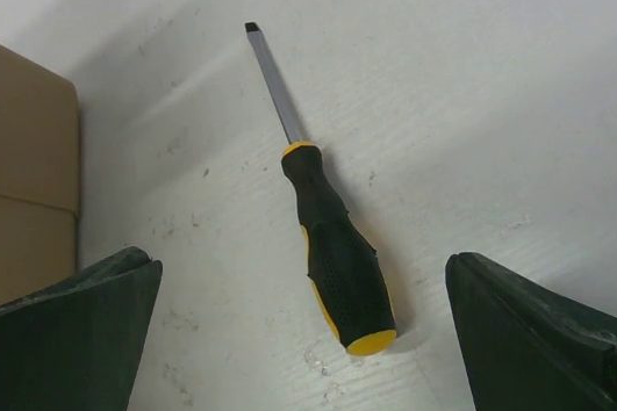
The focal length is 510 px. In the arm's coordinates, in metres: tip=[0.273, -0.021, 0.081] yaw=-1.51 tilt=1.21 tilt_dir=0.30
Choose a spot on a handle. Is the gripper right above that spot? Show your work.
Handle: at (338, 260)
Going straight down, the gripper lands at: (380, 282)
Gap right in the picture ≈ -0.016 m
Gap up in the picture ≈ 0.008 m
Picture right, in the arm's axes = (cos(yaw), sin(yaw)) = (cos(-1.51), sin(-1.51)) = (0.061, -0.998)
Picture up, in the arm's axes = (-sin(yaw), cos(yaw)) = (0.998, 0.061)
Move = gap right · picture right + gap up · picture up = -0.016 · (0.061, -0.998) + 0.008 · (0.998, 0.061) = (0.007, 0.016) m
New position = tip + move = (0.273, -0.021) + (0.007, 0.016) = (0.280, -0.005) m
Distance to move = √(0.007² + 0.016²) = 0.017 m
Lined up (within 0.02 m)? 0.017 < 0.02, so yes
